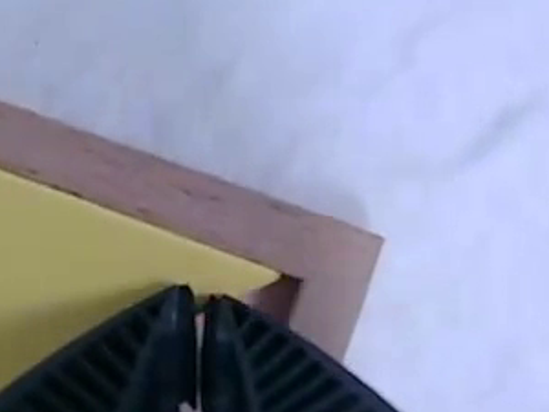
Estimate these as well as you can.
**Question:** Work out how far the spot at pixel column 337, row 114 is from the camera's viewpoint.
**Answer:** 13.2 centimeters.

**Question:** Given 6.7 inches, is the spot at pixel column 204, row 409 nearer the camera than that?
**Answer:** Yep.

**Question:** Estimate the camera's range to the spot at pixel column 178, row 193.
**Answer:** 12.5 centimeters.

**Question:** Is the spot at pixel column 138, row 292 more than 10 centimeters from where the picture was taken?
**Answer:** Yep.

